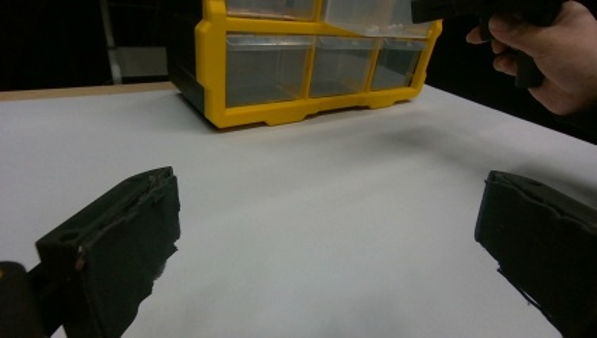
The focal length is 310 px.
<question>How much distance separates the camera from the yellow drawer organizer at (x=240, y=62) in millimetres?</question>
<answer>333</answer>
